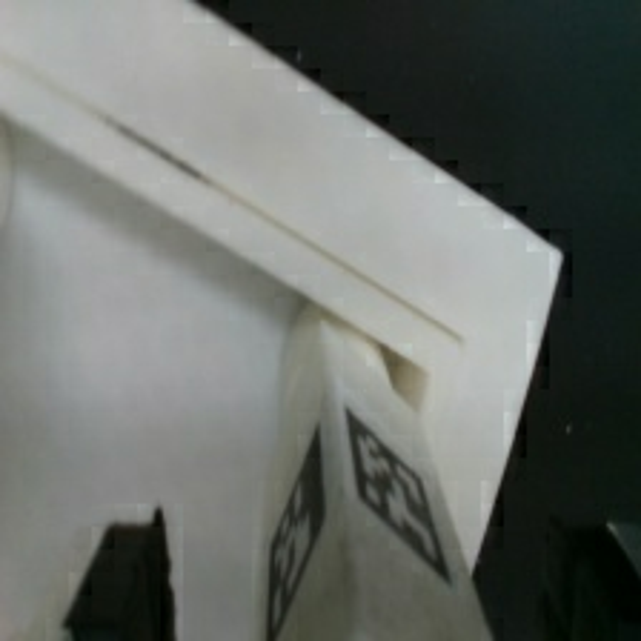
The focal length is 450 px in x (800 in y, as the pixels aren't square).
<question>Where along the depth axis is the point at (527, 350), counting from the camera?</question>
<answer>It's 12.1 cm away.</answer>
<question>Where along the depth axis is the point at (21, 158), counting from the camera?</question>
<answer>It's 12.8 cm away.</answer>
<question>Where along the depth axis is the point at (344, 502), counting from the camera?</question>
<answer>It's 7.4 cm away.</answer>
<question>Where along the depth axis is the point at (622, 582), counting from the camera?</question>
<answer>It's 7.2 cm away.</answer>
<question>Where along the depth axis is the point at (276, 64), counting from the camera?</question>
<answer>It's 10.4 cm away.</answer>
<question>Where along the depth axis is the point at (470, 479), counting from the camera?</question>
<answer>It's 12.7 cm away.</answer>
